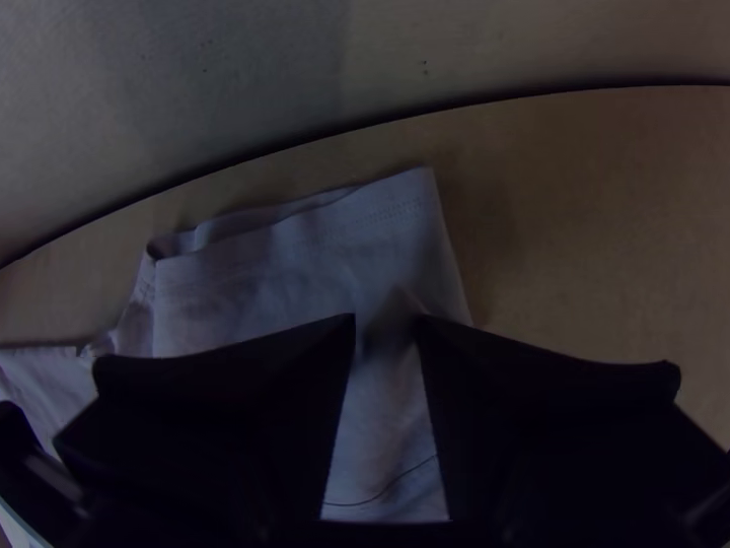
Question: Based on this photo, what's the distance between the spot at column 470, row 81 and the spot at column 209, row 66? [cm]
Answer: 12.2 centimetres

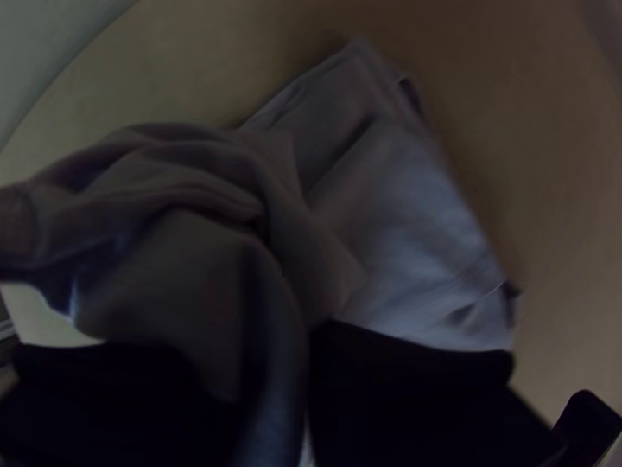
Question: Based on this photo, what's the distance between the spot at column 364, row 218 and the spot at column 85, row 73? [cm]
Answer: 29.4 centimetres

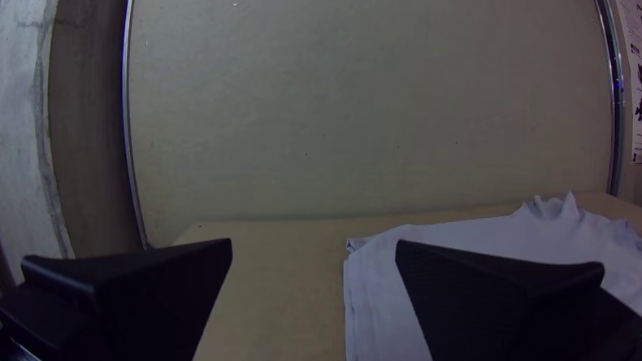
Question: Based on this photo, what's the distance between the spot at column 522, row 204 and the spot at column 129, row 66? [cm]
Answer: 97.2 centimetres

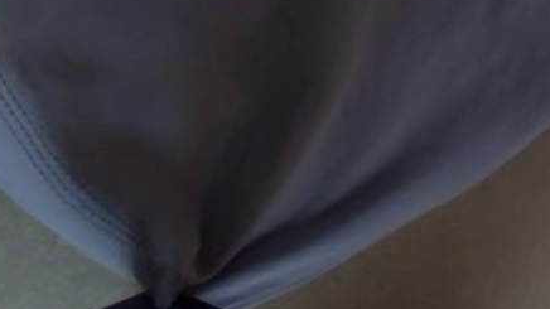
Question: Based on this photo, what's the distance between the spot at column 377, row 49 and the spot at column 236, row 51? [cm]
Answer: 3.6 centimetres

